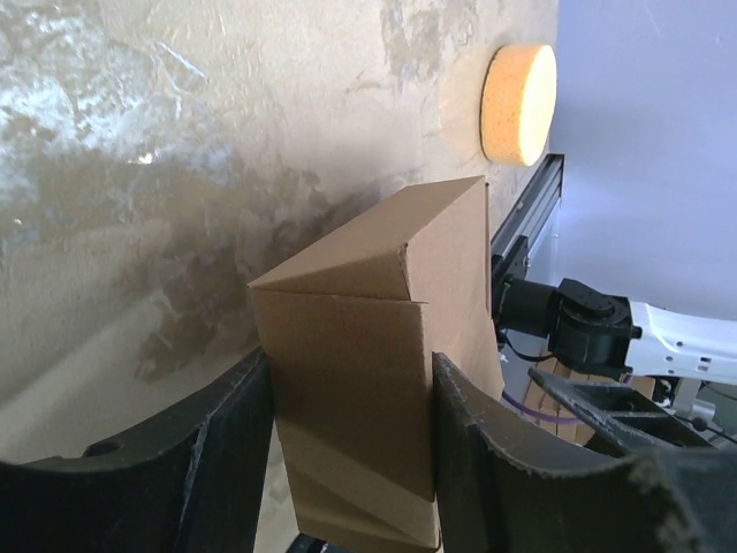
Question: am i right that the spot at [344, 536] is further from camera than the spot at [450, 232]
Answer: No

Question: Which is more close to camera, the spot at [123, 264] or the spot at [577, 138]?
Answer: The spot at [123, 264]

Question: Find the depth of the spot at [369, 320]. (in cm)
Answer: 11.8 cm

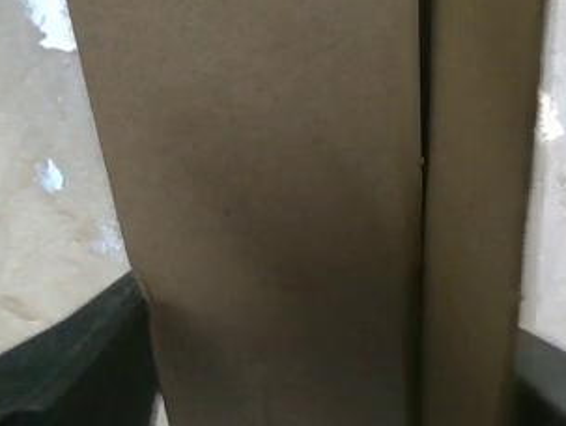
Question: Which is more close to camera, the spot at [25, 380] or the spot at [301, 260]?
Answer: The spot at [25, 380]

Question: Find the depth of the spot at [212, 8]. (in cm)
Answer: 10.1 cm

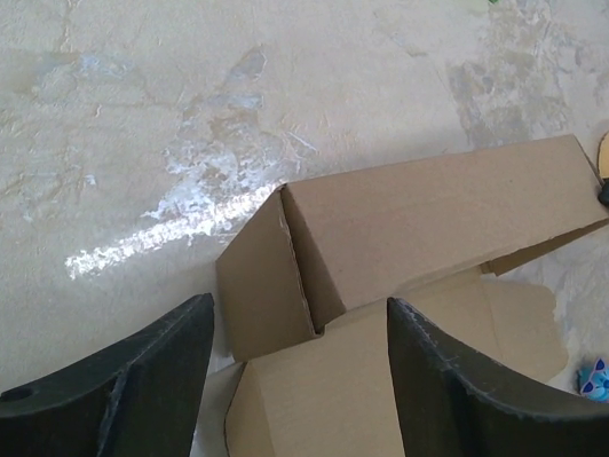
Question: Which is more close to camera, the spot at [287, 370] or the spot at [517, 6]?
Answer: The spot at [287, 370]

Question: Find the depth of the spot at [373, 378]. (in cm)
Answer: 25.2 cm

